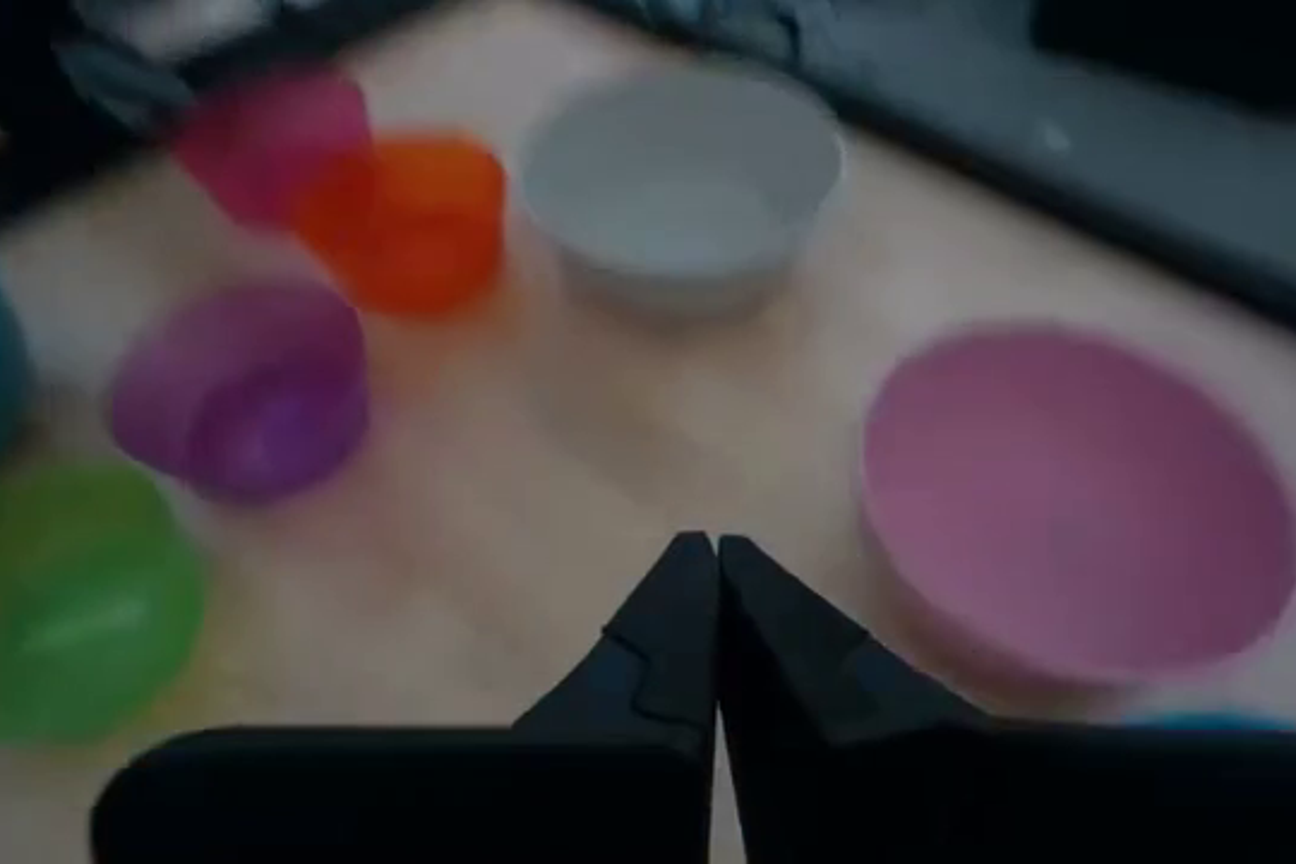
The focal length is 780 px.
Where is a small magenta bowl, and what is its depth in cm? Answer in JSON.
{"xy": [238, 394], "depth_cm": 41.0}
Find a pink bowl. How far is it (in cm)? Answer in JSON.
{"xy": [1076, 500], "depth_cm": 32.2}
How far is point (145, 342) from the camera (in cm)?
39.4
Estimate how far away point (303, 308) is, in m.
0.41
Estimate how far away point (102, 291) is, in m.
0.47
